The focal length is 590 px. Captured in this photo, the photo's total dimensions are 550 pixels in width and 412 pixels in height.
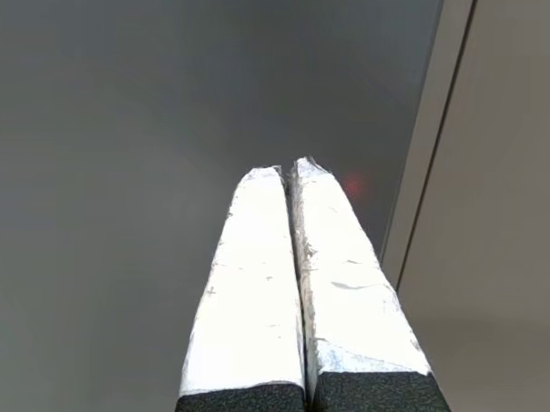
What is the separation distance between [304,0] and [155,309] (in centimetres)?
21.1

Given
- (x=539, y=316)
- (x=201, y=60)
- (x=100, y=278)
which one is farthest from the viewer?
(x=539, y=316)

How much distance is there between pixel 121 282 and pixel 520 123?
0.916 ft

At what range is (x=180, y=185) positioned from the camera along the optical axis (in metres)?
0.302

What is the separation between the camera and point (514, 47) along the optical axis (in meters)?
0.362

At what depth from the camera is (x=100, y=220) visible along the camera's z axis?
0.310 m

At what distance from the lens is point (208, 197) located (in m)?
0.309

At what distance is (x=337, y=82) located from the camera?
0.906 ft

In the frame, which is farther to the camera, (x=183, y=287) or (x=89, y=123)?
(x=183, y=287)

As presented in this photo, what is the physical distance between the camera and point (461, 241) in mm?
472

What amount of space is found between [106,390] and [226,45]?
0.288 metres

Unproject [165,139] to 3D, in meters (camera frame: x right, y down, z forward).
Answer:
(-0.053, -0.032, 0.282)

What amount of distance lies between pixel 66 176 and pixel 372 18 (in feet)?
0.536

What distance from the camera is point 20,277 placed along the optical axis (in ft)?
1.092

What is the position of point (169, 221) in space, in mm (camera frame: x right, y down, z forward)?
(-57, 8, 316)

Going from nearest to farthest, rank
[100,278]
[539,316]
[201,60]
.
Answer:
[201,60]
[100,278]
[539,316]

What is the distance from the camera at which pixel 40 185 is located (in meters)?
0.291

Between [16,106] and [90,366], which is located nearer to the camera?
[16,106]

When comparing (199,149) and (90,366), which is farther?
(90,366)

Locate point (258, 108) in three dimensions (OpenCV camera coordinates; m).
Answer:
(-0.008, -0.045, 0.278)

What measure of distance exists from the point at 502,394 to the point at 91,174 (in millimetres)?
517

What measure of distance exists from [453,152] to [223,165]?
185mm

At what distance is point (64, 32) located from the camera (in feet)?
0.793
